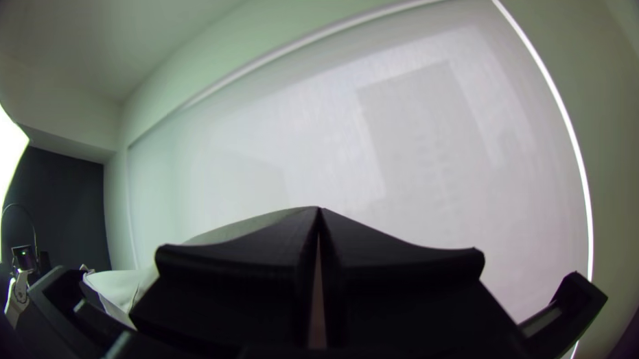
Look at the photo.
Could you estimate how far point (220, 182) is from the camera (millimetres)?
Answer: 731 millimetres
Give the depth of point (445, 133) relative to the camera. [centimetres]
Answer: 51.8 centimetres
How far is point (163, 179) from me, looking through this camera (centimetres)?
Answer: 85.4 centimetres
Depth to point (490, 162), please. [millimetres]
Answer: 472 millimetres
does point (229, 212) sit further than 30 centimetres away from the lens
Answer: yep
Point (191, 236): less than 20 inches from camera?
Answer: nope
